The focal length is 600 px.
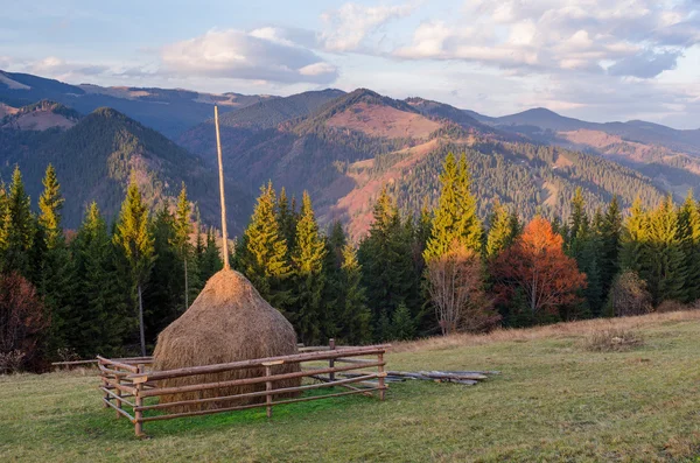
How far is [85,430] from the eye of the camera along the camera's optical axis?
14.4m

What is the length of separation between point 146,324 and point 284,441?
44.8 meters

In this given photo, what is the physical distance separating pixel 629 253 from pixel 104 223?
54.2 metres

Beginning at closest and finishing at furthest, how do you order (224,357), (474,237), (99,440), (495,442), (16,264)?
(495,442)
(99,440)
(224,357)
(16,264)
(474,237)

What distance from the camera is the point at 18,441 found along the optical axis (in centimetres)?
1344

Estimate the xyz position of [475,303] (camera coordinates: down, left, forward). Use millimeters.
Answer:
(6034, -10462, 49875)

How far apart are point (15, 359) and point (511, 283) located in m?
43.8

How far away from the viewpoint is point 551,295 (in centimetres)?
5841

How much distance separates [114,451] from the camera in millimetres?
12117

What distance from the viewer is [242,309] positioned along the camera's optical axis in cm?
1728

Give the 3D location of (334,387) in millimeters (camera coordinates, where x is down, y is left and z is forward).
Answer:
(4853, 489, 18562)

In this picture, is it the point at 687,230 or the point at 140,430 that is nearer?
the point at 140,430

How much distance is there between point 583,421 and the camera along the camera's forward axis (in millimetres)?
12820

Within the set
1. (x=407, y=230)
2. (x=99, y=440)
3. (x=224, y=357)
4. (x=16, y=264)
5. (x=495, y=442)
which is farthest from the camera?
(x=407, y=230)

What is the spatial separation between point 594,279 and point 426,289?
2455cm

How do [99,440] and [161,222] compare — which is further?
[161,222]

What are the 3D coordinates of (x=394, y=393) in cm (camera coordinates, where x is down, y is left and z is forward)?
(480, -133, 1770)

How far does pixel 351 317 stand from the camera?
52562mm

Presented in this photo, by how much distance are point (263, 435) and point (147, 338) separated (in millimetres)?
44007

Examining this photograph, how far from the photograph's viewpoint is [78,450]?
40.7 feet

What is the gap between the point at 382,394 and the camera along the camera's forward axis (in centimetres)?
1689

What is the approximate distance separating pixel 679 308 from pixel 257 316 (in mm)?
54110

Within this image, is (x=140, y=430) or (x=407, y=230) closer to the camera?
(x=140, y=430)
